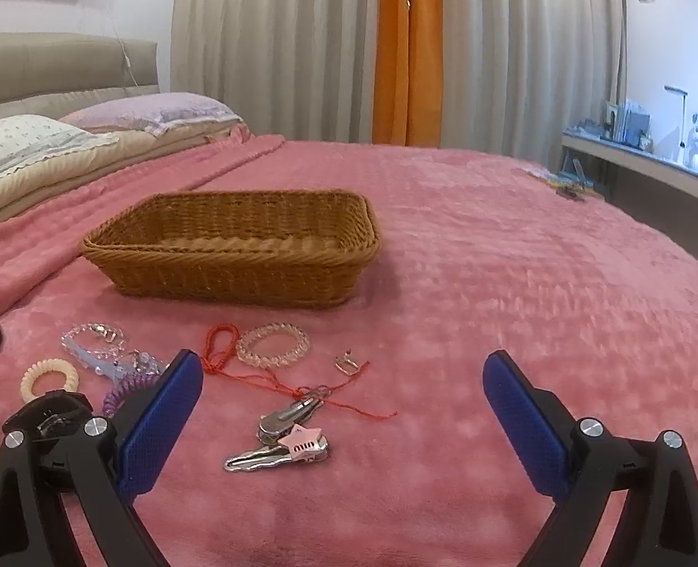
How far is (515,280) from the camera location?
1.109 feet

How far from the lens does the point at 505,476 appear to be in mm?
147

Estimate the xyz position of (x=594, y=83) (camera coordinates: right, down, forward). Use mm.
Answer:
(1680, -1315, 1570)

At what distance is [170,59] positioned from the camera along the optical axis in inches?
67.62

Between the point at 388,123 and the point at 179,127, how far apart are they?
53.19 inches

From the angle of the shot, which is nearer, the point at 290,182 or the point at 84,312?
the point at 84,312

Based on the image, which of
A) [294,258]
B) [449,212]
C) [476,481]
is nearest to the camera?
[476,481]

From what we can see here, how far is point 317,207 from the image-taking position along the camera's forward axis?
0.406 meters

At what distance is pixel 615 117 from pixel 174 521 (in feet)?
8.526

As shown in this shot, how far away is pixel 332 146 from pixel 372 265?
3.474 feet

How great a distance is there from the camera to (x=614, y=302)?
29.8 cm

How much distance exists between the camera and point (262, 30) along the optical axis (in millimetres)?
1628

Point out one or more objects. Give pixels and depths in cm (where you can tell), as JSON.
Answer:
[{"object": "pink star", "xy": [286, 442], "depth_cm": 16.2}, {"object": "red cord", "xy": [209, 361]}, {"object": "purple coil", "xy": [122, 392]}, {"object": "cream spiral hair tie", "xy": [49, 377]}, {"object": "wicker basket", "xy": [236, 245]}, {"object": "clear bead bracelet", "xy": [273, 345]}]

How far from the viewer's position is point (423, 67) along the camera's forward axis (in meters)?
1.699

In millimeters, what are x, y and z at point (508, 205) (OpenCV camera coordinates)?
(315, -151, 612)

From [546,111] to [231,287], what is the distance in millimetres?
2275

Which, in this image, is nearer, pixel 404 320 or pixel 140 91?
pixel 404 320

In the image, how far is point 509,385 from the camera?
92mm
